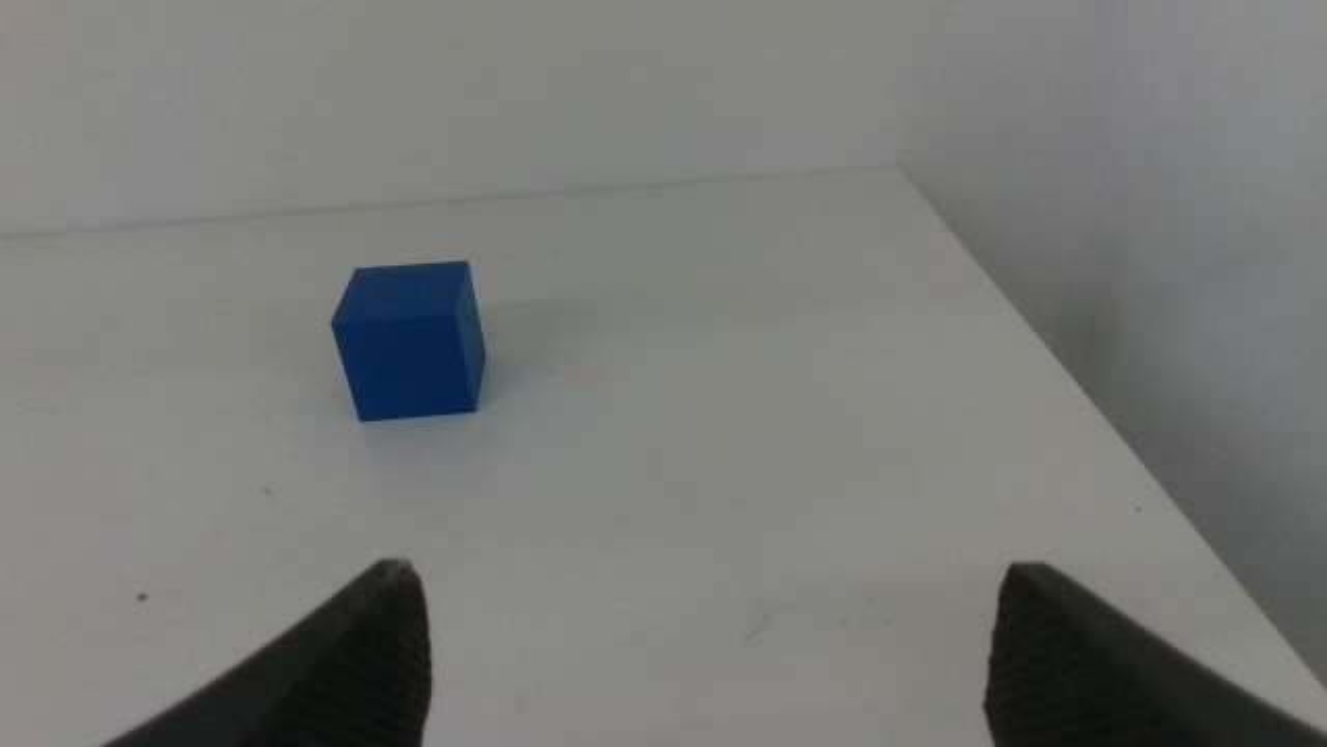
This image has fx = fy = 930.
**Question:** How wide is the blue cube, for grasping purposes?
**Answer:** Best guess: 62 mm.

